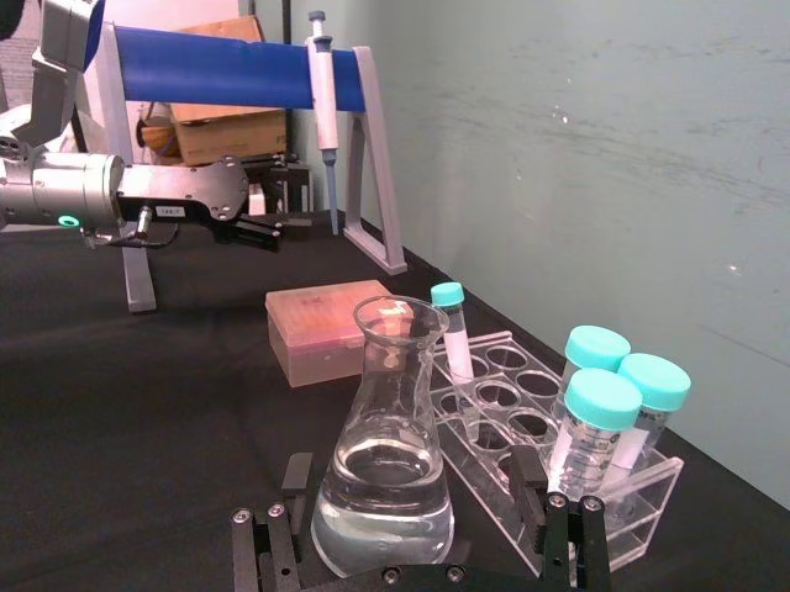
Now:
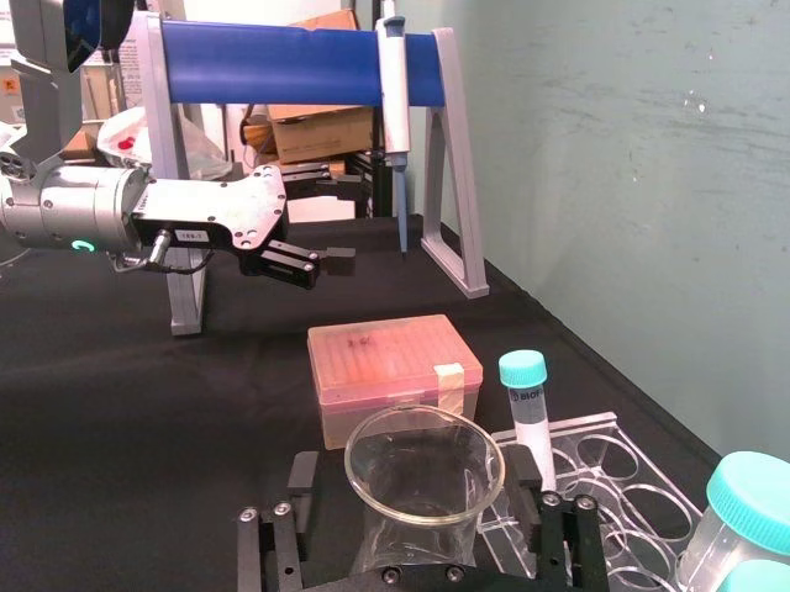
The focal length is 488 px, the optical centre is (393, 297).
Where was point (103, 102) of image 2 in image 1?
out of view
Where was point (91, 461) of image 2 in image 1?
[82, 411]
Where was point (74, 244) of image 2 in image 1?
[60, 220]
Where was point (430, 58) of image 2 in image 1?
[351, 71]
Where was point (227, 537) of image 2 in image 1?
[221, 451]
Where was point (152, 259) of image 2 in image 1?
[140, 230]
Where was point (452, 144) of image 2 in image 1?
[372, 144]
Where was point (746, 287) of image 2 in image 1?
[603, 260]
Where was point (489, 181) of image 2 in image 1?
[396, 182]
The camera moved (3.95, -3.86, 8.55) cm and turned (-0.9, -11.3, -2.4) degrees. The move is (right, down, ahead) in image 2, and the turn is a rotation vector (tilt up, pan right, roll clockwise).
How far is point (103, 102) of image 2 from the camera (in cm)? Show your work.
Match in image 1: out of view, so can't triangulate
Depth by eye ≈ 177.6 cm
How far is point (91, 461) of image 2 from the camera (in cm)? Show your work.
Match in image 1: (82, 411)
Lens distortion: small
Without the rotation = (82, 411) rotated by (0.9, 11.3, 2.4) degrees = (201, 382)
Parallax in x = 201 - 91 = 110 px
Pixels from centre = 201 - 393 = -192 px
Depth = (focal length · move right - pixels from centre · move ahead) / parallax = (488 · 3.95 - (-192) · 8.55) / 110 = (1927.6 - (-1641.6)) / 110 = 3569.2 / 110 = 32.4 cm
